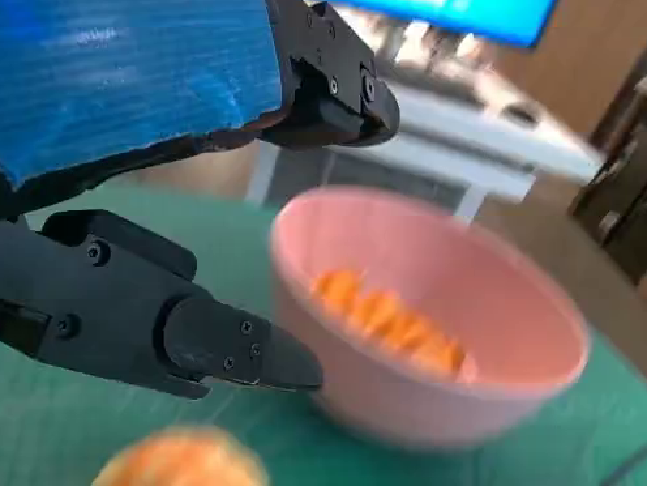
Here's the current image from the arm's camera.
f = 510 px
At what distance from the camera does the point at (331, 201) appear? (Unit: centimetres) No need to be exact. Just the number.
36
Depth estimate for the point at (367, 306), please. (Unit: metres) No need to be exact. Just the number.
0.33
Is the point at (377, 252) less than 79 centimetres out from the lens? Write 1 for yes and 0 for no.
1
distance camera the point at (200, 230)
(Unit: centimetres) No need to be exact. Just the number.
44
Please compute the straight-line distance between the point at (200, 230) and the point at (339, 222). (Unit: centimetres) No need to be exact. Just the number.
14
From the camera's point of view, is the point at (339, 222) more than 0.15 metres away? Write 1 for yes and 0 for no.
1
